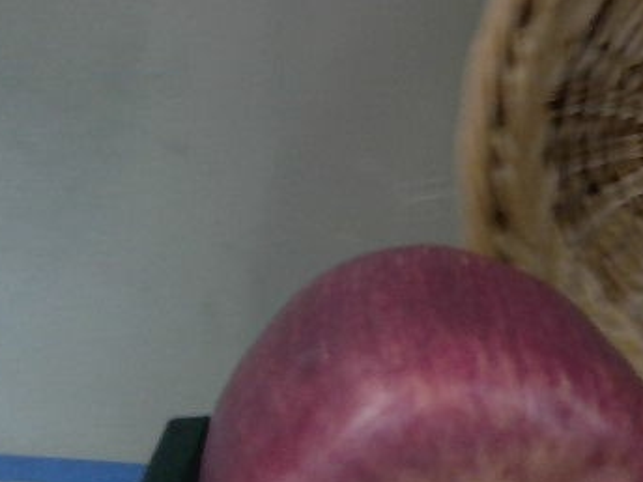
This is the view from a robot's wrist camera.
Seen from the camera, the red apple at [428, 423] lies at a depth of 12.4 centimetres.
